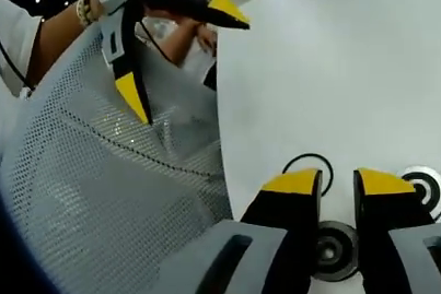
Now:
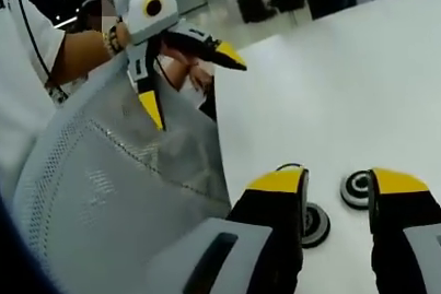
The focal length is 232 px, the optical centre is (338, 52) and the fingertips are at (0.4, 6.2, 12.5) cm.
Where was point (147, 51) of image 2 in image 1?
[123, 21]
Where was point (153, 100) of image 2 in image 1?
[133, 85]
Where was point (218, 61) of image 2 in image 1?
[215, 21]
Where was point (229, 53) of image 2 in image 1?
[225, 8]
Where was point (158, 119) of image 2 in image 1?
[140, 110]
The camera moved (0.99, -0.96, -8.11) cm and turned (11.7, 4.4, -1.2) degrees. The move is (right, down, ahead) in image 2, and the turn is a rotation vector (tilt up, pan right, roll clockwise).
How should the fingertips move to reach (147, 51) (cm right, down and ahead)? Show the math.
Match in image 1: (123, 21)
Lens distortion: too large to triangulate
Depth: about 21.8 cm
Right of the camera: about -23.9 cm
Down from the camera: about -0.1 cm
From the fingertips = (right, down, depth) - fingertips = (-23.9, -0.1, 21.8) - (0.4, 6.2, 12.5) = (-24.3, -6.3, 9.3) cm
Would closing now pinch that exact spot? no
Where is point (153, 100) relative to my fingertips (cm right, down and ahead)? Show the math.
Match in image 1: (133, 85)
Lens distortion: too large to triangulate
Depth: about 18.6 cm
Right of the camera: about -19.7 cm
Down from the camera: about 5.1 cm
From the fingertips = (right, down, depth) - fingertips = (-19.7, 5.1, 18.6) - (0.4, 6.2, 12.5) = (-20.1, -1.1, 6.1) cm
Would closing now pinch that exact spot? no
